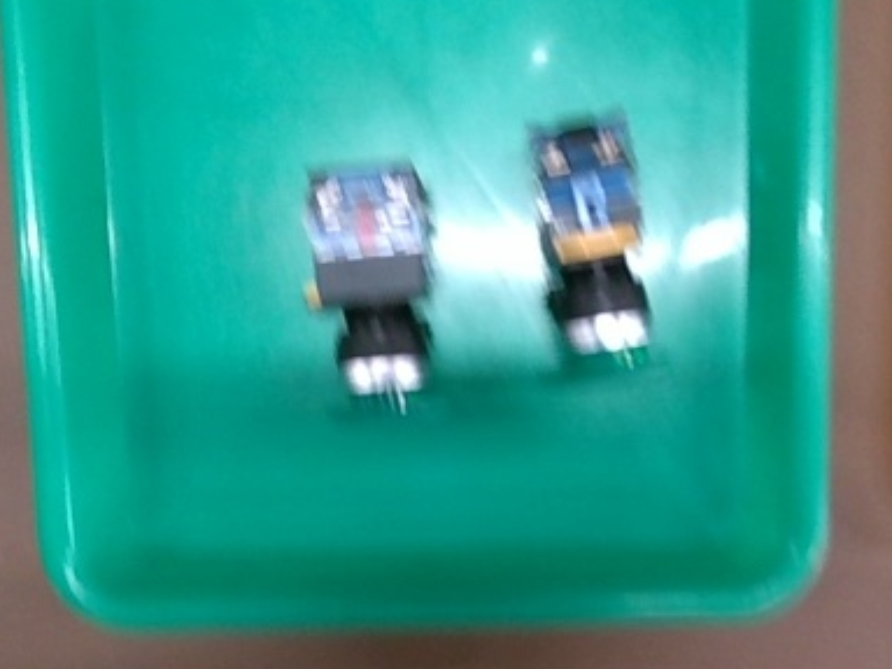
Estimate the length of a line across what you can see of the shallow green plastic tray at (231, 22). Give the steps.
Actual size ≈ 24.8 cm
Opposite edges: (19, 241), (830, 241)
Size in the image = 830 − 19 = 811 px
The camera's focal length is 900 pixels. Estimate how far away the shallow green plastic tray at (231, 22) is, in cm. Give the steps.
Depth = focal length × actual size / size in the image = 900 × 24.8 / 811 = 27.5 cm
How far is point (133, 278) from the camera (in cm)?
30.1
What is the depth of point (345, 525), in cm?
31.0
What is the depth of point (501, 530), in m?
0.310
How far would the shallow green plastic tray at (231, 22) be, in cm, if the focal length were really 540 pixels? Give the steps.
Depth = focal length × actual size / size in the image = 540 × 24.8 / 811 = 16.5 cm
